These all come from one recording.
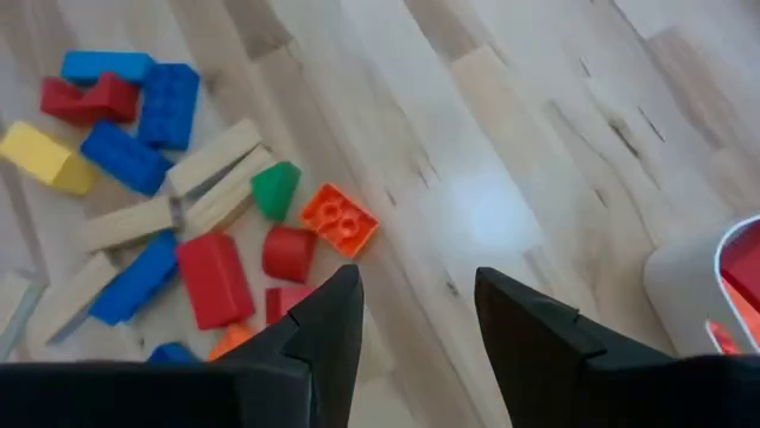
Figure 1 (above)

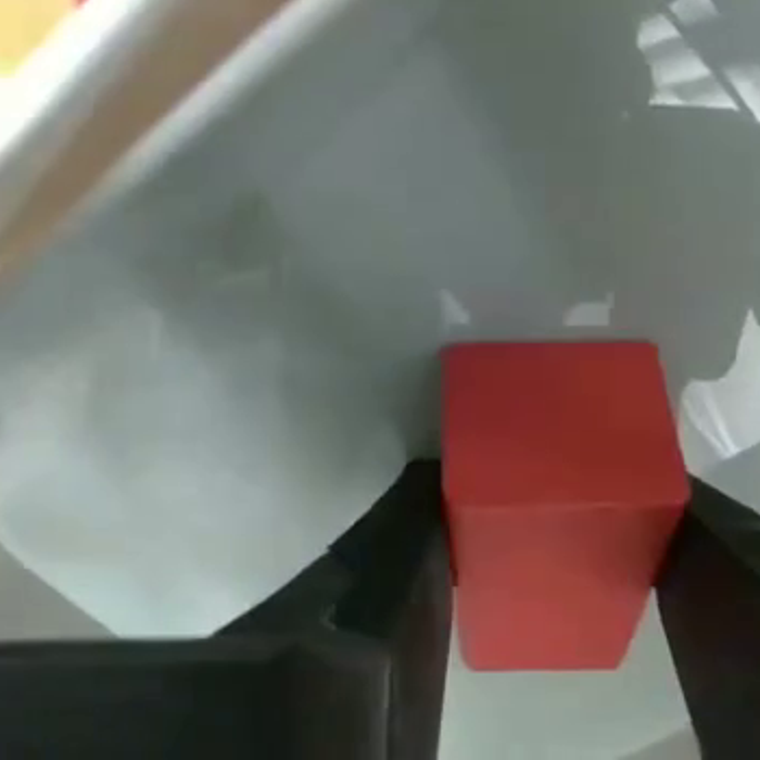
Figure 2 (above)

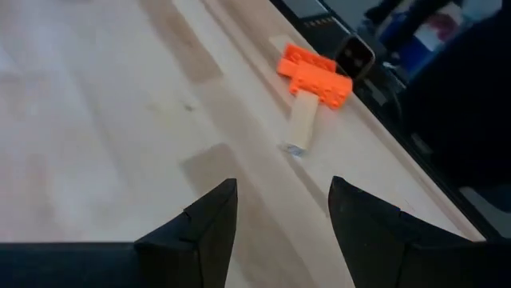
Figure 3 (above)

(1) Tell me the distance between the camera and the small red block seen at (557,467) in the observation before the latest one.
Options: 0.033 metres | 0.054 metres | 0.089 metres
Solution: 0.089 metres
